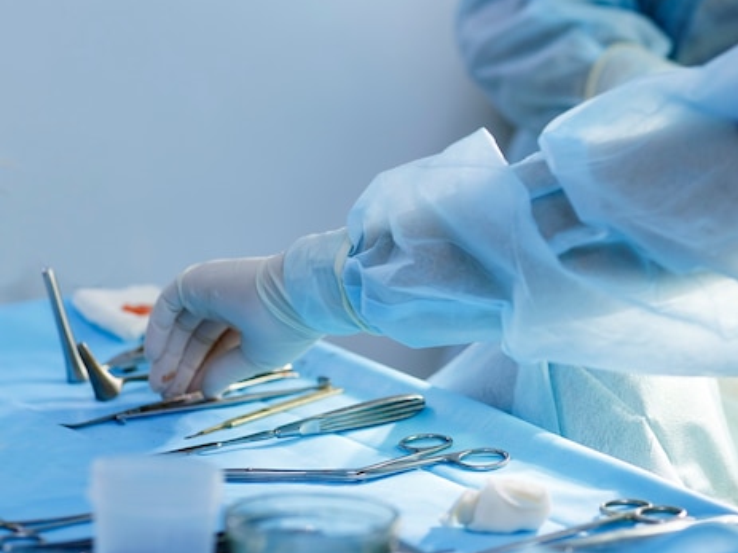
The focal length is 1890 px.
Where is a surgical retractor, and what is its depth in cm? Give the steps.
Position in the image: (64, 330)
Opposite edges: (47, 268), (78, 383)
Span in pixels = √((78 - 47)² + (383 - 268)²) = 119 px
Real span ≈ 10.6 cm
Distance from the camera = focal length × real span / span in pixels = 1890 × 10.6 / 119 = 168.4 cm
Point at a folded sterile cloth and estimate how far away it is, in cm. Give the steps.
Position in the image: (502, 507)
Opposite edges: (448, 512), (550, 501)
Span in pixels = √((550 - 448)² + (512 - 501)²) = 103 px
Real span ≈ 7.0 cm
Distance from the camera = focal length × real span / span in pixels = 1890 × 7.0 / 103 = 128.4 cm
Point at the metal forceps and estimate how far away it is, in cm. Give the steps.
Position in the image: (407, 462)
Opposite edges: (225, 478), (506, 453)
Span in pixels = √((506 - 225)² + (478 - 453)²) = 282 px
Real span ≈ 21.4 cm
Distance from the camera = focal length × real span / span in pixels = 1890 × 21.4 / 282 = 143.4 cm
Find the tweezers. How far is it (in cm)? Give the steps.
Position in the image: (193, 403)
Opposite edges: (62, 426), (327, 384)
Span in pixels = √((327 - 62)² + (426 - 384)²) = 268 px
Real span ≈ 22.5 cm
Distance from the camera = focal length × real span / span in pixels = 1890 × 22.5 / 268 = 158.7 cm
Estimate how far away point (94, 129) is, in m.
2.026
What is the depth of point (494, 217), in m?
1.371
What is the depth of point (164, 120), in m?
2.106
